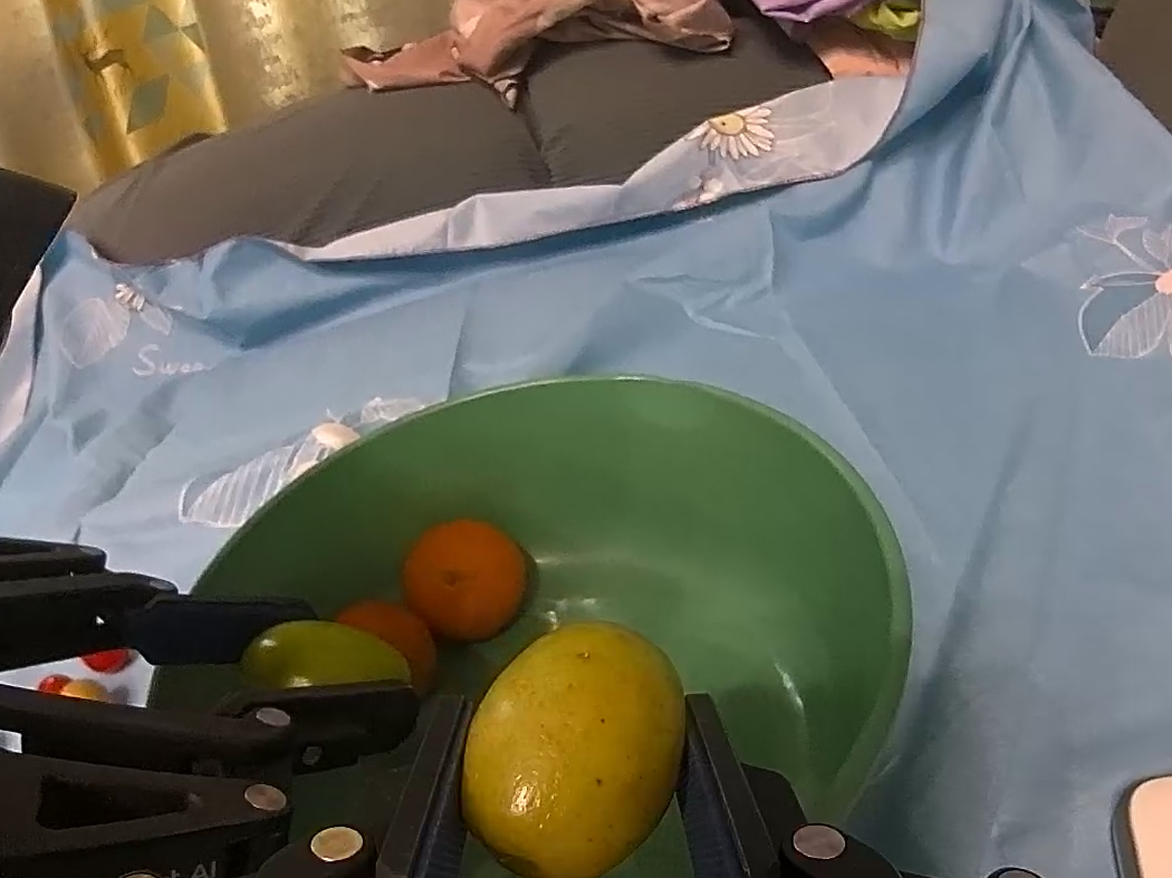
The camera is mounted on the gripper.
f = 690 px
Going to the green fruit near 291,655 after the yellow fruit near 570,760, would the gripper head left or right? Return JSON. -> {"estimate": "left"}
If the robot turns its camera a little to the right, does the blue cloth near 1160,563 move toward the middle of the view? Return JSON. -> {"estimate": "yes"}
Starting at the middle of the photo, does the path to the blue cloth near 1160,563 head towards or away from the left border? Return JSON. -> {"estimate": "away from"}
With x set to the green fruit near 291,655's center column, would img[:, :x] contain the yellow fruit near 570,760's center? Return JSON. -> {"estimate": "no"}
